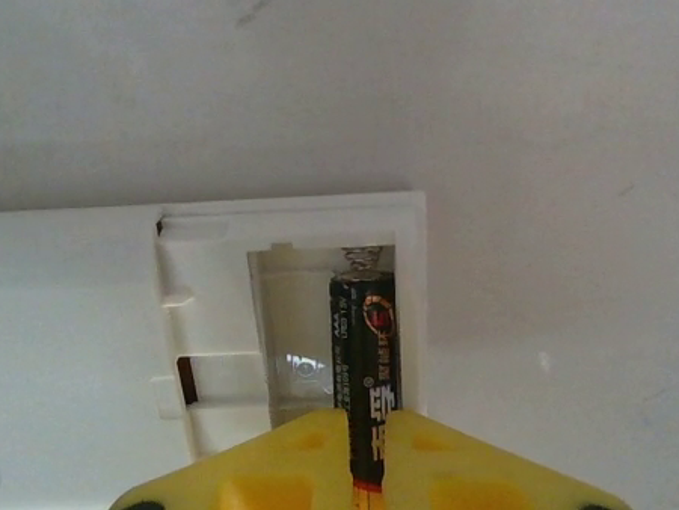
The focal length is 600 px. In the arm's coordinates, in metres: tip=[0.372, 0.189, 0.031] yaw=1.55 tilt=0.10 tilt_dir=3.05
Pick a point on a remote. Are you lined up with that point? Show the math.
Remote: at (33, 302)
Spot straight below the gripper: (369, 381)
Gap right in the picture ≈ -0.048 m
Gap up in the picture ≈ 0.025 m
Picture right, in the arm's axes = (cos(yaw), sin(yaw)) = (cos(1.55), sin(1.55)) = (0.021, 1.000)
Picture up, in the arm's axes = (-sin(yaw), cos(yaw)) = (-1.000, 0.021)
Move = gap right × picture right + gap up × picture up = -0.048 × (0.021, 1.000) + 0.025 × (-1.000, 0.021) = (-0.026, -0.047) m
Goal = tip + move = (0.372, 0.189) + (-0.026, -0.047) = (0.346, 0.142) m
Length of the move = √((-0.026)² + (-0.047)²) = 0.054 m
Lined up (within 0.02 m)? 0.054 ≥ 0.02, so no
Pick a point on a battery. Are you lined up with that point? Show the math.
Battery: at (365, 346)
Spot straight below the gripper: (369, 381)
Gap right in the picture ≈ 0.000 m
Gap up in the picture ≈ 0.015 m
Picture right, in the arm's axes = (cos(yaw), sin(yaw)) = (cos(1.55), sin(1.55)) = (0.021, 1.000)
Picture up, in the arm's axes = (-sin(yaw), cos(yaw)) = (-1.000, 0.021)
Move = gap right × picture right + gap up × picture up = 0.000 × (0.021, 1.000) + 0.015 × (-1.000, 0.021) = (-0.015, 0.000) m
Goal = tip + move = (0.372, 0.189) + (-0.015, 0.000) = (0.357, 0.189) m
Length of the move = √((-0.015)² + 0.000²) = 0.015 m
Lined up (within 0.02 m)? 0.015 < 0.02, so yes
